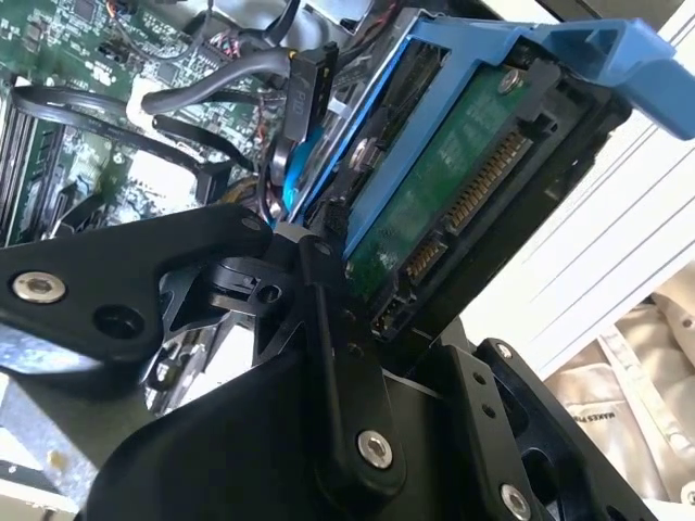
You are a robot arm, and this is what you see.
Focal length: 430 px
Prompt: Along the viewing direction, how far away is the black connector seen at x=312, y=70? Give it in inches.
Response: The camera is 4.2 in from the black connector seen at x=312, y=70.

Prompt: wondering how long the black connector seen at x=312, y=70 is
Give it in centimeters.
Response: Around 2.3 cm long.

